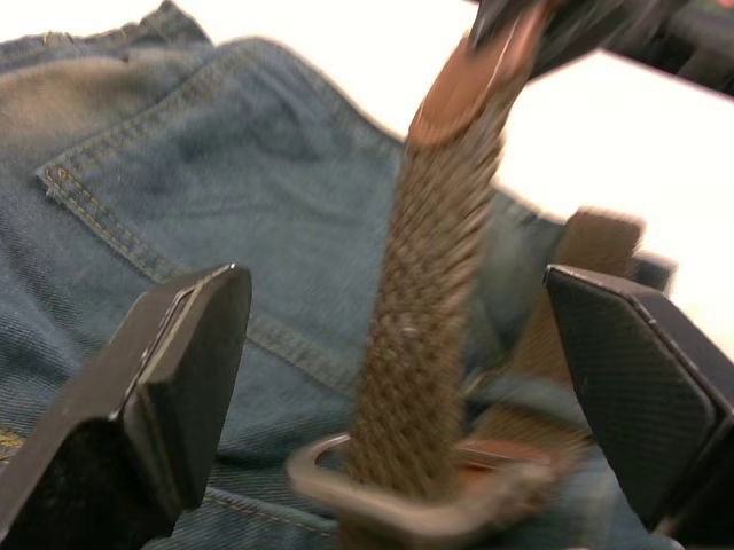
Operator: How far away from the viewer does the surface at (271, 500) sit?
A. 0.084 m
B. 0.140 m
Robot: B. 0.140 m
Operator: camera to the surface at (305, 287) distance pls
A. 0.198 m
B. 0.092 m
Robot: A. 0.198 m
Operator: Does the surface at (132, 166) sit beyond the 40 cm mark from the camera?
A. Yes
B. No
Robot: B. No
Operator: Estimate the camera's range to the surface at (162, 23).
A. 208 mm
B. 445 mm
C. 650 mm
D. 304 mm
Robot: D. 304 mm
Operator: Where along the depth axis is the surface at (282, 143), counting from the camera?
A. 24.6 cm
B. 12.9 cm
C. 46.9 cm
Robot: A. 24.6 cm
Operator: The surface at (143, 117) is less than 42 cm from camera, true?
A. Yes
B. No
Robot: A. Yes
